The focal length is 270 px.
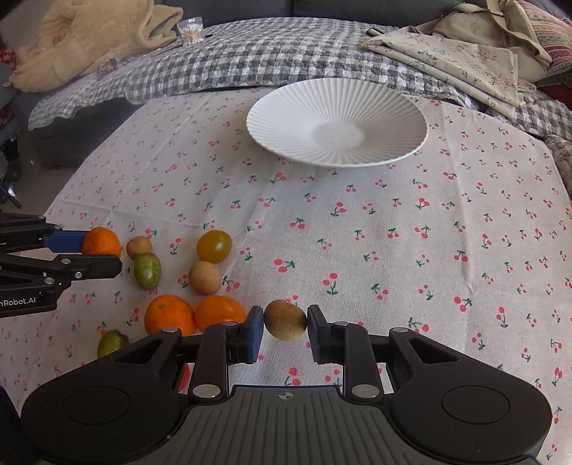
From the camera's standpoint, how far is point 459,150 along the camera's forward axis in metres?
0.296

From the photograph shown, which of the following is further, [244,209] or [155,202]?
[155,202]

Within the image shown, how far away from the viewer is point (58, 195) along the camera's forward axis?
13.87 inches

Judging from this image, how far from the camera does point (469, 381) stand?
0.164 feet

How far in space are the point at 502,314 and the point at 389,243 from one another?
0.124 meters

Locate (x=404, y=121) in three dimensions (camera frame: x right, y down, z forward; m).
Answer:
(0.143, -0.137, 0.290)

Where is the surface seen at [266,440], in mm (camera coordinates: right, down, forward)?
(-4, 40, 41)

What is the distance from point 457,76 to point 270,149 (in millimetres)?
375

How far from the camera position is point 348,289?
204 mm

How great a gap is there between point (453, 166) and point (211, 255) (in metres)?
0.289

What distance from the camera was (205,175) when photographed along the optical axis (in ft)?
1.025

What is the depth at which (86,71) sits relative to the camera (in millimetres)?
806

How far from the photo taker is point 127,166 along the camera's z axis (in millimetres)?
355

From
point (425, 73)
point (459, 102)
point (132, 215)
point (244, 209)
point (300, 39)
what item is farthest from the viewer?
point (300, 39)

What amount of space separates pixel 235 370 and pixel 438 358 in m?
0.149

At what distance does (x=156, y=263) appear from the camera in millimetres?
227

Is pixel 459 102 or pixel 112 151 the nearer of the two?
pixel 459 102

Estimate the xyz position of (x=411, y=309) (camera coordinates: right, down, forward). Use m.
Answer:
(0.097, 0.058, 0.186)

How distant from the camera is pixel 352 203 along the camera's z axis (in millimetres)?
259

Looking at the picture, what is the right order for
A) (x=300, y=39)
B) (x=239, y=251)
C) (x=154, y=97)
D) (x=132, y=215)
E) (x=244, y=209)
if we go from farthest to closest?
1. (x=154, y=97)
2. (x=300, y=39)
3. (x=132, y=215)
4. (x=244, y=209)
5. (x=239, y=251)

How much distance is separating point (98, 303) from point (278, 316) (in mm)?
212

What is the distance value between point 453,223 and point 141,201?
0.352 m

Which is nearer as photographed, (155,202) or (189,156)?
(155,202)
